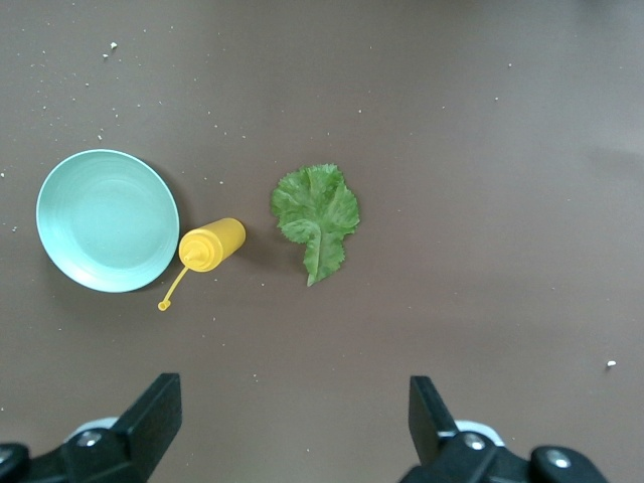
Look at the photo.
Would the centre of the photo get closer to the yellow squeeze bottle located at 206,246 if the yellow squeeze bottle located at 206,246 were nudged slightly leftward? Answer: no
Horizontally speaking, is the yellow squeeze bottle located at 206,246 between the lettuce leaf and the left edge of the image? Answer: yes
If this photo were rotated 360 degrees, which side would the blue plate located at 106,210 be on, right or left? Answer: left
